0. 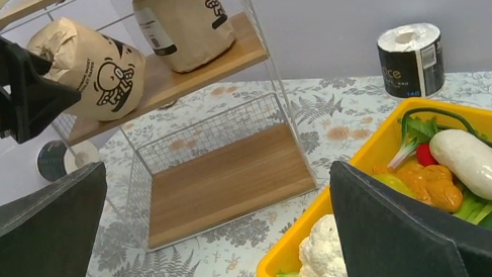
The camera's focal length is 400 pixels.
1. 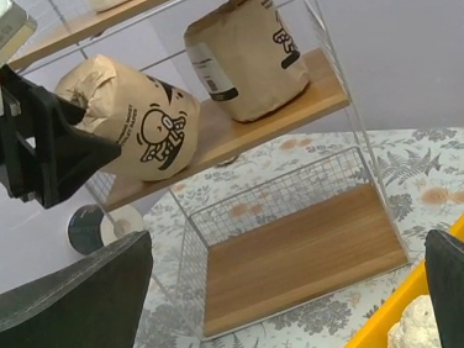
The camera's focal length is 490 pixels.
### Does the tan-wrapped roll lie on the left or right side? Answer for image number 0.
Left.

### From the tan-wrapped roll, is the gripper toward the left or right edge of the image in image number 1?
Right.

